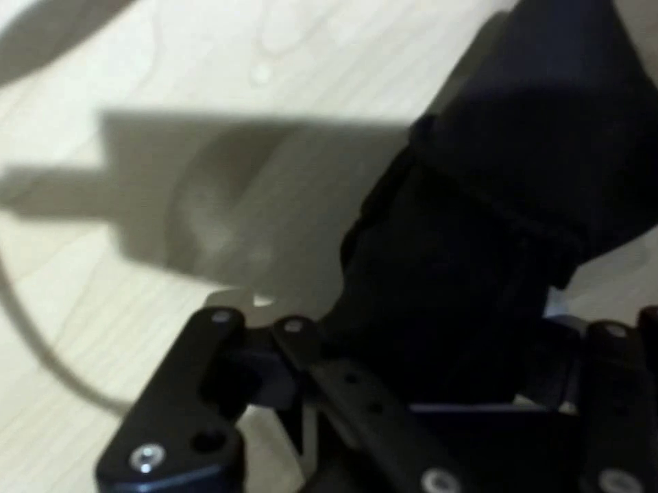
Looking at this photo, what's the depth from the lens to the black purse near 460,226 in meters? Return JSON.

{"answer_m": 0.122}

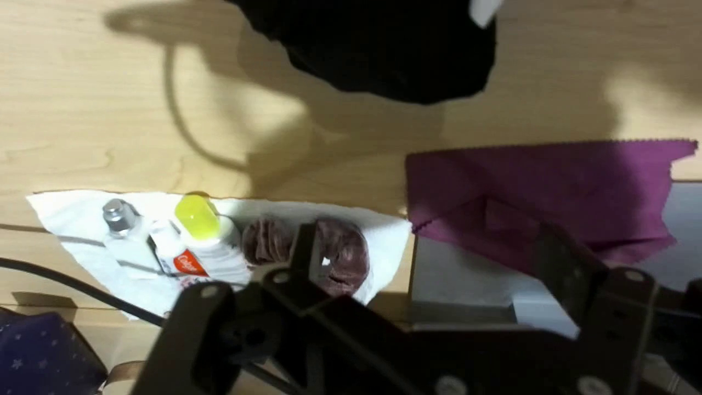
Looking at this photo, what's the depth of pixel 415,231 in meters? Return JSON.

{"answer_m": 0.278}

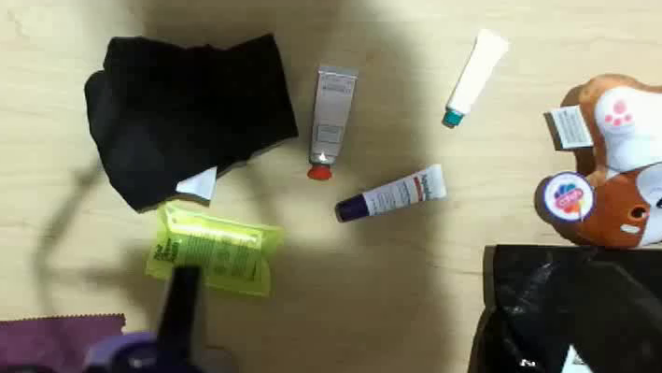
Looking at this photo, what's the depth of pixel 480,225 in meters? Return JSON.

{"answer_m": 0.558}

